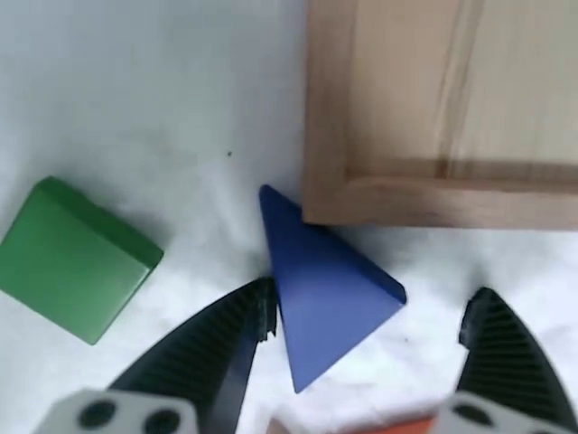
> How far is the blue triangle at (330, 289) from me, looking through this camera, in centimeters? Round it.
Approximately 10 centimeters.
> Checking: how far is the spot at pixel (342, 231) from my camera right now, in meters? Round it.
The depth is 0.10 meters.
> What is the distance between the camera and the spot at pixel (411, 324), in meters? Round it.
It's roughly 0.11 meters from the lens.
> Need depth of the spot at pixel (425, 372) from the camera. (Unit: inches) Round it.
The spot at pixel (425, 372) sits about 5 inches away.
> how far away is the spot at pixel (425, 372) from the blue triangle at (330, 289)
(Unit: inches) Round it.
Somewhere around 2 inches.
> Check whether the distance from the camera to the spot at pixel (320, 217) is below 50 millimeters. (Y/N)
N
